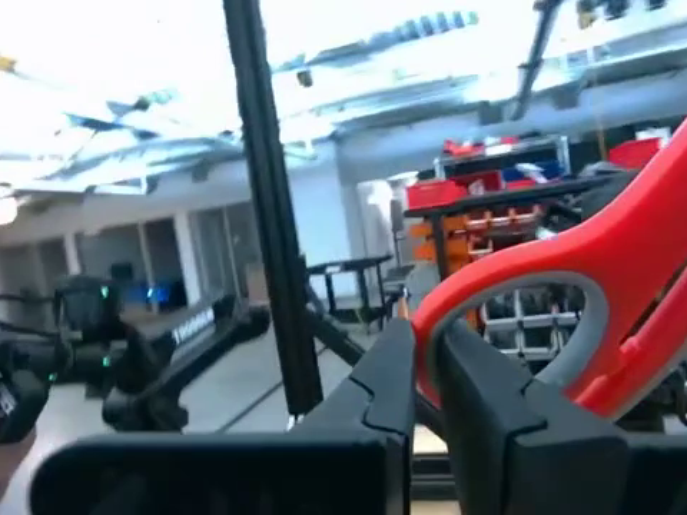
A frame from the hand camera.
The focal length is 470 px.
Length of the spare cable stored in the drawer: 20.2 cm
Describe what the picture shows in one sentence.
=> A black gripper holds a pair of scissors by a red and grey handle in a workshop-like room, with a black robot arm on the left and shelves of colorful bins in the background.
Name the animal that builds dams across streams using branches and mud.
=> The beaver
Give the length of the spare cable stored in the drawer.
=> 20.2 cm
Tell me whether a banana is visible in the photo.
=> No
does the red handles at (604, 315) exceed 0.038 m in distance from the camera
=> yes
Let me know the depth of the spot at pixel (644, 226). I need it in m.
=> 0.09 m
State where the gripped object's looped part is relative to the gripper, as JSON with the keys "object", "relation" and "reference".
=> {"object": "scissors handle loop", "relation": "in", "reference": "black gripper jaws"}
